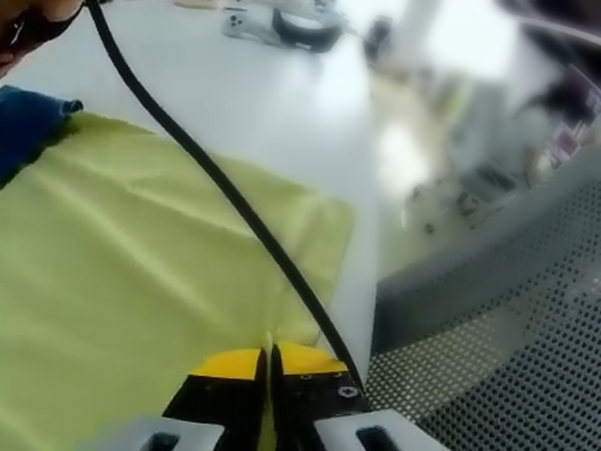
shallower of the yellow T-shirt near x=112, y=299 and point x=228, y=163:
The yellow T-shirt near x=112, y=299
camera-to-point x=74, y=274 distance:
4 inches
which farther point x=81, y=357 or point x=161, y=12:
Point x=161, y=12
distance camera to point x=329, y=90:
16 inches
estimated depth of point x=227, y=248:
6 inches
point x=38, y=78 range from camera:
8 inches
